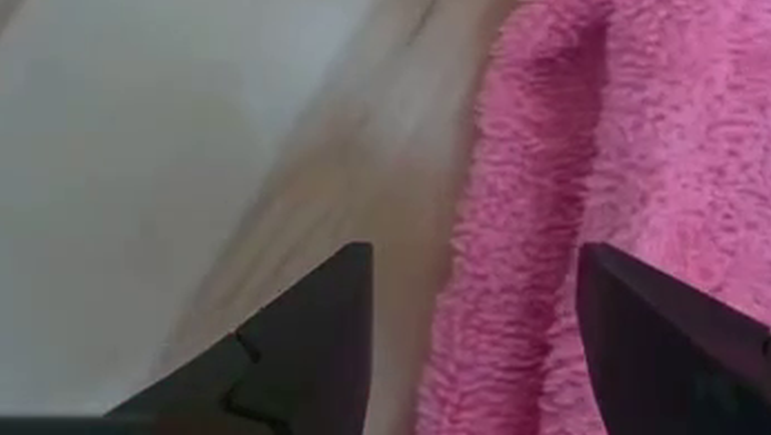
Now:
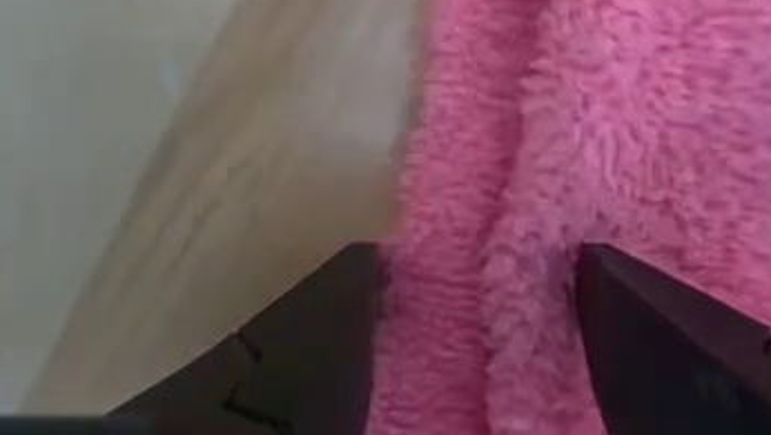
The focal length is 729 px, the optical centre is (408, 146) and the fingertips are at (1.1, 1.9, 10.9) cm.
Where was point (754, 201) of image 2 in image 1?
[732, 270]
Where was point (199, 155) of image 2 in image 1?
[282, 212]
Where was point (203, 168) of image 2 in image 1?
[284, 223]
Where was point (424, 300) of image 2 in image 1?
[476, 347]
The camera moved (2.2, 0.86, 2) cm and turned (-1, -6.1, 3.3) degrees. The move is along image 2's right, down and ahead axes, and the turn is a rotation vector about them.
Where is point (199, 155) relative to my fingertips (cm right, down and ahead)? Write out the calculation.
Match in image 1: (282, 212)
Lens distortion: small
With the camera's turn undone = (282, 212) rotated by (1, 6.1, -3.3) degrees = (364, 203)
Shift in x = 364 - 199 = 165 px
Pixels from centre = 364 - 408 = -44 px
Depth = (focal length * move right - pixels from centre * move ahead) / shift = (729 * 2.2 - (-44) * 2) / 165 = (1603.8 - (-88)) / 165 = 1691.8 / 165 = 10.3 cm
Right of the camera = (x - centre x) * depth / focal length = (199 - 408) * 10.3 / 729 = -3.0 cm
Down from the camera = (y - centre y) * depth / focal length = (155 - 146) * 10.3 / 729 = 0.1 cm
From the fingertips = (right, down, depth) - fingertips = (-3.0, 0.1, 10.3) - (1.1, 1.9, 10.9) = (-4.1, -1.8, -0.6) cm
Would the fingertips close on that exact spot? no
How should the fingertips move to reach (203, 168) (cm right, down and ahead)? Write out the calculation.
Match in image 1: (284, 223)
Lens distortion: small
With the camera's turn undone = (284, 223) rotated by (1, 6.1, -3.3) degrees = (367, 214)
Shift in x = 367 - 203 = 164 px
Pixels from centre = 367 - 408 = -41 px
Depth = (focal length * move right - pixels from centre * move ahead) / shift = (729 * 2.2 - (-41) * 2) / 164 = (1603.8 - (-82)) / 164 = 1685.8 / 164 = 10.3 cm
Right of the camera = (x - centre x) * depth / focal length = (203 - 408) * 10.3 / 729 = -2.9 cm
Down from the camera = (y - centre y) * depth / focal length = (168 - 146) * 10.3 / 729 = 0.3 cm
From the fingertips = (right, down, depth) - fingertips = (-2.9, 0.3, 10.3) - (1.1, 1.9, 10.9) = (-4.0, -1.6, -0.6) cm
Would the fingertips close on that exact spot? maybe
